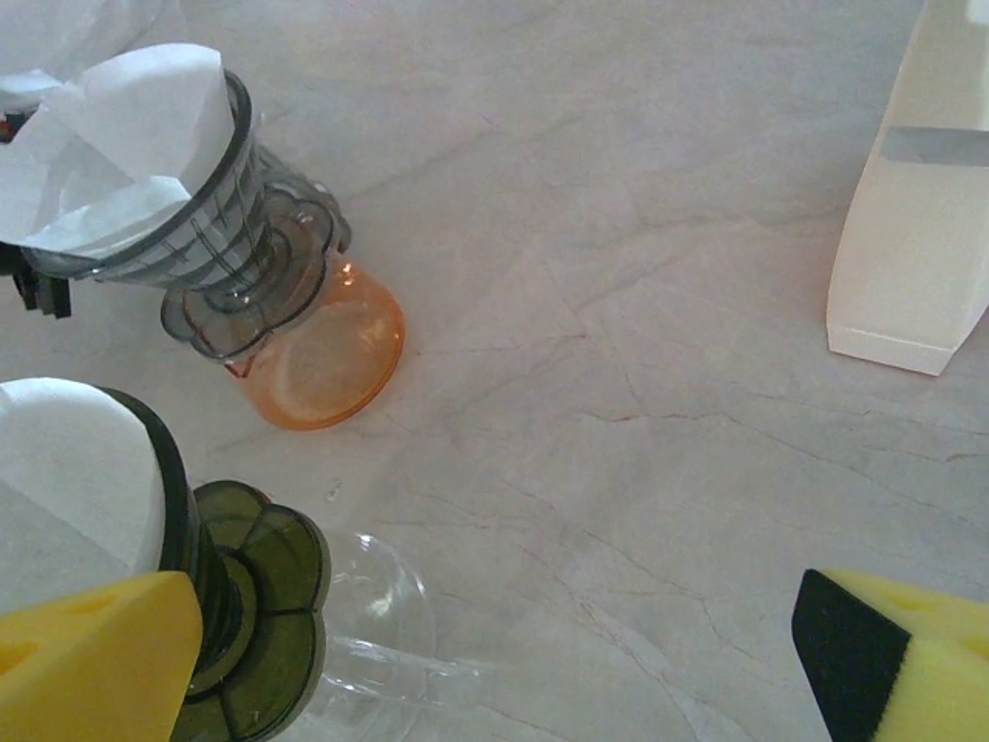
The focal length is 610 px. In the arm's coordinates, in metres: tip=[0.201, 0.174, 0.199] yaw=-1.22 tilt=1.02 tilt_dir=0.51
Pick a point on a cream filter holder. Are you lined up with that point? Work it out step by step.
Cream filter holder: pixel (912, 232)
Where the gripper would land if lowered straight down: (616, 686)
Gap right in the image ≈ 0.160 m
Gap up in the image ≈ 0.181 m
Image right, in the arm's axes = (cos(yaw), sin(yaw)) = (cos(-1.22), sin(-1.22)) = (0.344, -0.939)
Image up, in the arm's axes = (-sin(yaw), cos(yaw)) = (0.939, 0.344)
Move = gap right · image right + gap up · image up = 0.160 · (0.344, -0.939) + 0.181 · (0.939, 0.344) = (0.225, -0.088) m
Goal = tip + move = (0.201, 0.174) + (0.225, -0.088) = (0.426, 0.086) m
Distance to move = √(0.225² + (-0.088)²) = 0.242 m
Lined up (within 0.02 m)? 0.242 ≥ 0.02, so no
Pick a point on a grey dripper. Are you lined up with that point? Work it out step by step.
Grey dripper: pixel (209, 232)
Where the gripper would land if lowered straight down: (616, 686)
Gap right in the image ≈ -0.123 m
Gap up in the image ≈ 0.148 m
Image right, in the arm's axes = (cos(yaw), sin(yaw)) = (cos(-1.22), sin(-1.22)) = (0.344, -0.939)
Image up, in the arm's axes = (-sin(yaw), cos(yaw)) = (0.939, 0.344)
Move = gap right · image right + gap up · image up = -0.123 · (0.344, -0.939) + 0.148 · (0.939, 0.344) = (0.097, 0.166) m
Goal = tip + move = (0.201, 0.174) + (0.097, 0.166) = (0.298, 0.340) m
Distance to move = √(0.097² + 0.166²) = 0.192 m
Lined up (within 0.02 m)? 0.192 ≥ 0.02, so no
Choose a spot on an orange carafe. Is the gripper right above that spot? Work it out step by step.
Orange carafe: pixel (317, 353)
Where the gripper would land if lowered straight down: (616, 686)
Gap right in the image ≈ -0.161 m
Gap up in the image ≈ 0.189 m
Image right, in the arm's axes = (cos(yaw), sin(yaw)) = (cos(-1.22), sin(-1.22)) = (0.344, -0.939)
Image up, in the arm's axes = (-sin(yaw), cos(yaw)) = (0.939, 0.344)
Move = gap right · image right + gap up · image up = -0.161 · (0.344, -0.939) + 0.189 · (0.939, 0.344) = (0.122, 0.216) m
Goal = tip + move = (0.201, 0.174) + (0.122, 0.216) = (0.323, 0.390) m
Distance to move = √(0.122² + 0.216²) = 0.248 m
Lined up (within 0.02 m)? 0.248 ≥ 0.02, so no
